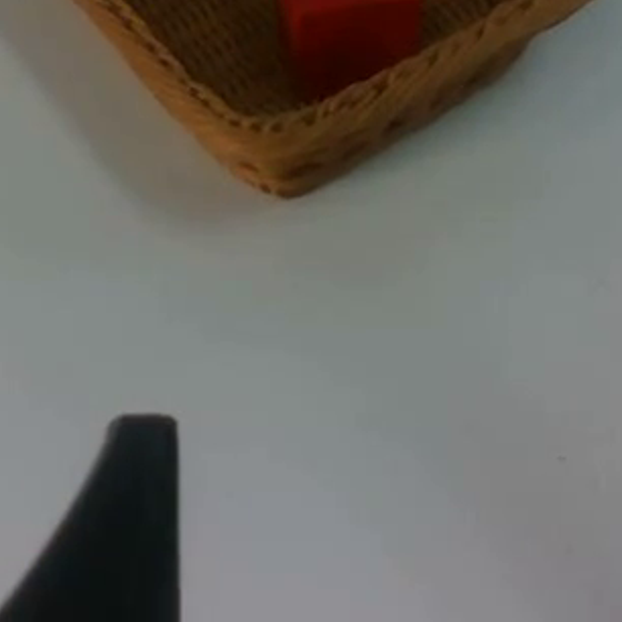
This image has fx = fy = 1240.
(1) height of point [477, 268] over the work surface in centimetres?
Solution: 0.0 centimetres
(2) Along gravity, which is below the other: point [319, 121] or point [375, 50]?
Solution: point [375, 50]
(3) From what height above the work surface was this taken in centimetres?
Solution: 39.5 centimetres
